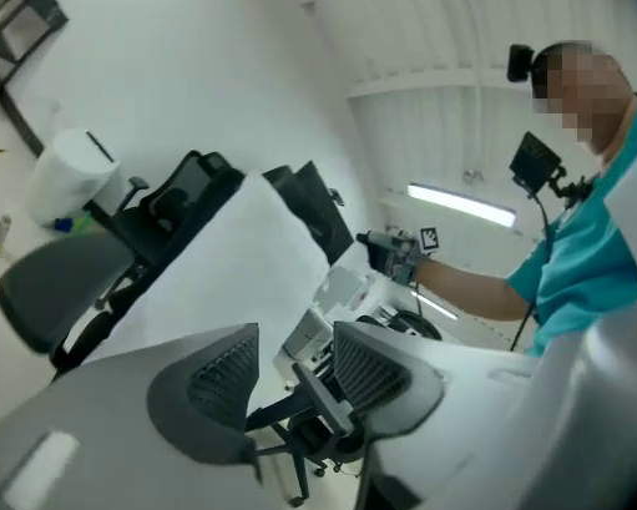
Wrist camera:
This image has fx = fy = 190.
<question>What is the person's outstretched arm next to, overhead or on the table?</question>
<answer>The arm reaches out below the long ceiling light, with a device at the hand.</answer>
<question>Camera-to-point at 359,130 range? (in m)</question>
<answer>2.12</answer>
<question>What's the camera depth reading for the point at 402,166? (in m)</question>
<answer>2.28</answer>
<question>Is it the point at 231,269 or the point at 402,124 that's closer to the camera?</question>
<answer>point at 231,269</answer>
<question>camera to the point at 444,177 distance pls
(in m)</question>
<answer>1.94</answer>
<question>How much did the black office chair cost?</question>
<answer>The photo can't tell.</answer>
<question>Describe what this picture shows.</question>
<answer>A tilted wide-angle view from a gripper shows a white-walled room with a white table, black office chairs, a monitor and a person in a teal shirt wearing head-mounted gear and holding a device.</answer>
